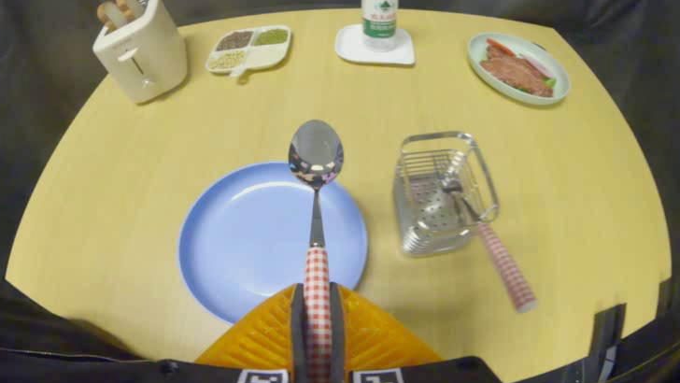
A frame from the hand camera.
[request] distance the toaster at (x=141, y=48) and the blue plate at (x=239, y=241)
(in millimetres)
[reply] 388
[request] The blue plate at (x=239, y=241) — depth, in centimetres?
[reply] 32.3
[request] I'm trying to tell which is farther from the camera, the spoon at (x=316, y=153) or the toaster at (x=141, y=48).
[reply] toaster
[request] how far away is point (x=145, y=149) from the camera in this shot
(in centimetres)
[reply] 40.1
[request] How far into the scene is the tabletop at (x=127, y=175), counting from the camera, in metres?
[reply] 0.378
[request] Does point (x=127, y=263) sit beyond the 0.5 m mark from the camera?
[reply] No
